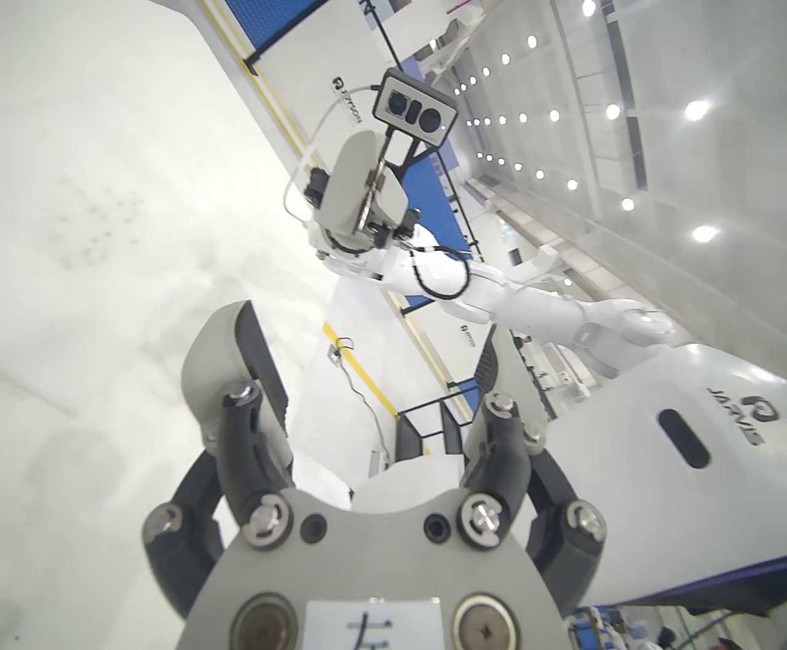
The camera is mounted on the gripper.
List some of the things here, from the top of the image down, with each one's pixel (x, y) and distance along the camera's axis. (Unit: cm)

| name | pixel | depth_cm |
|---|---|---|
| blue partition panel | [264, 22] | 223.8 |
| blue partition panel | [423, 188] | 309.2 |

